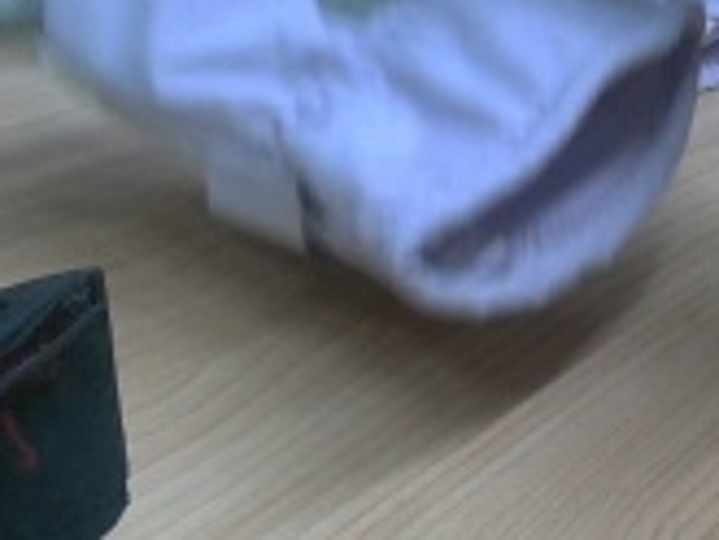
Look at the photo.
Q: Distance of the spot at column 586, row 516 from the lens in mm? Answer in a sentence.
A: Relative to the camera, the spot at column 586, row 516 sits at a depth of 179 millimeters.
Q: The spot at column 311, row 502 or the spot at column 98, row 211, which one's closer? Answer in a sentence.
A: The nearer to the camera, of the spot at column 98, row 211 and the spot at column 311, row 502, is the spot at column 311, row 502.
Q: Does the gap between the lens and the spot at column 381, row 259 exceed 400 millimeters? Yes or no?
A: No
Q: What's the depth to the spot at column 289, row 32 in mm? Answer in a sentence.
A: Relative to the camera, the spot at column 289, row 32 sits at a depth of 217 millimeters.
Q: The spot at column 429, row 376 is how far from the camera in mm? Answer in a sentence.
A: Measured from the camera, the spot at column 429, row 376 is 224 millimeters away.
Q: What is the direct line distance between the spot at column 98, row 211 and the spot at column 289, row 32 in mm? Answer in a sentence.
A: The spot at column 98, row 211 and the spot at column 289, row 32 sit about 132 millimeters from each other.
Q: If you measured straight from the spot at column 263, row 185 to the spot at column 311, row 502 with a ruler, what would you get in mm? Answer in a sentence.
A: The direct distance between the spot at column 263, row 185 and the spot at column 311, row 502 works out to 72 millimeters.
